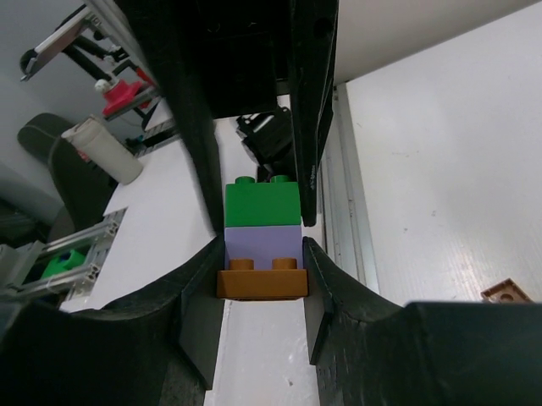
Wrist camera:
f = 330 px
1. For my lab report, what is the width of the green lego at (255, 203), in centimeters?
1.9 centimetres
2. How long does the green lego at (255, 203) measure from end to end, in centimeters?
3.1 centimetres
